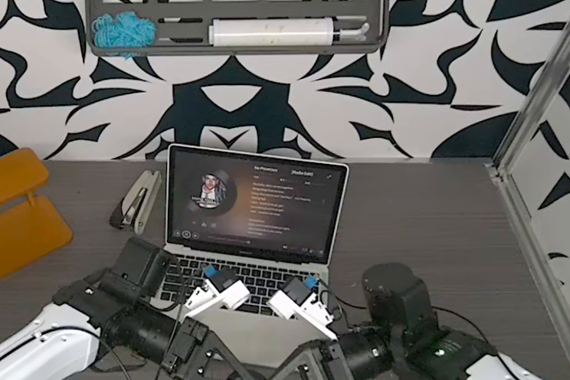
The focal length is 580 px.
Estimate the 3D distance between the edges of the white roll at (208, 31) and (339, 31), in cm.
20.4
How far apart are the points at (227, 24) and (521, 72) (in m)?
0.592
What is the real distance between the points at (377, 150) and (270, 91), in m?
0.281
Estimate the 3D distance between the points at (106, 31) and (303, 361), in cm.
59.0
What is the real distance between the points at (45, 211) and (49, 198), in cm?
2.8
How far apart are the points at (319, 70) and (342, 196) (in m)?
0.276
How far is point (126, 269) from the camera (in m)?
0.675
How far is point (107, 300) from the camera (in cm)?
63.4
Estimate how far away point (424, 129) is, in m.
1.206
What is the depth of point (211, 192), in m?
1.006
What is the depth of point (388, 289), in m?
0.630
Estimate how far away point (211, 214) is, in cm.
102.2
